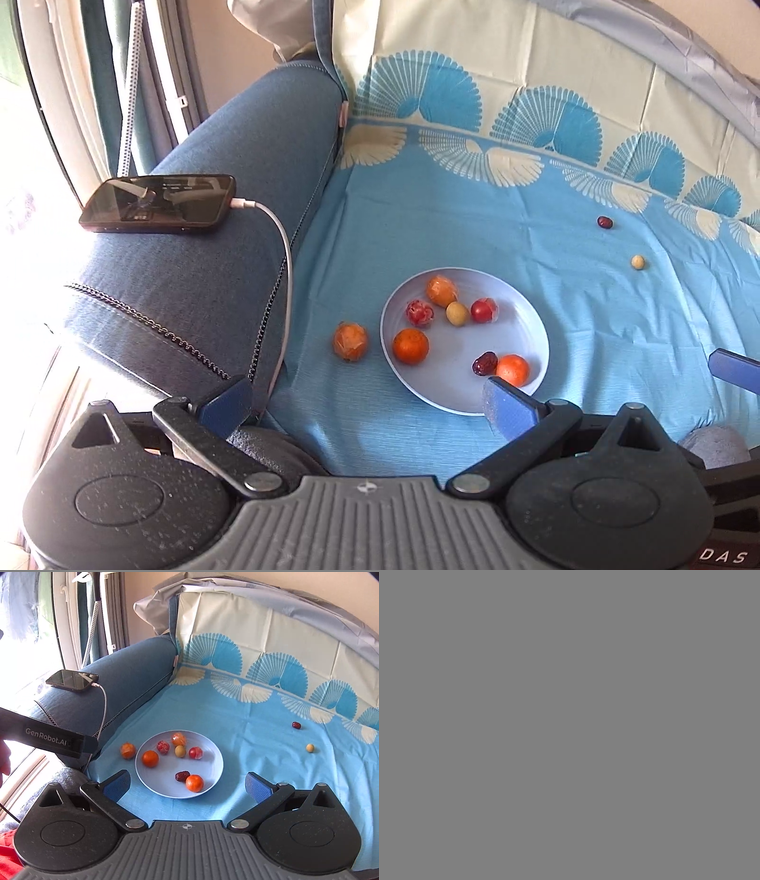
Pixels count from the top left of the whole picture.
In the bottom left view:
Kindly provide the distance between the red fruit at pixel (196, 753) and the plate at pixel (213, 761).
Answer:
roughly 4.6 cm
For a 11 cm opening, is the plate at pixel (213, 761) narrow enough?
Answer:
no
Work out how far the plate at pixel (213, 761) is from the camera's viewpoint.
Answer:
roughly 40.8 cm
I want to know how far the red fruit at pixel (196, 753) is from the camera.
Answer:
roughly 40.7 cm
